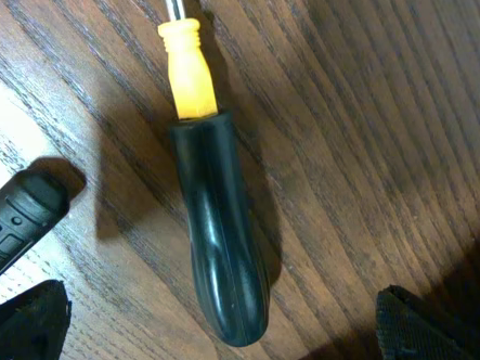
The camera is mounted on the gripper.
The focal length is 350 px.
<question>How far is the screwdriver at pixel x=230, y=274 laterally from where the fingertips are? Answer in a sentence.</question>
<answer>The horizontal offset in the image from the tool tip to the screwdriver at pixel x=230, y=274 is 0.2 centimetres right.</answer>
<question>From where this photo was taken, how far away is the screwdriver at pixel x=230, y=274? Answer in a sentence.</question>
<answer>The camera is separated from the screwdriver at pixel x=230, y=274 by 10.2 centimetres.</answer>
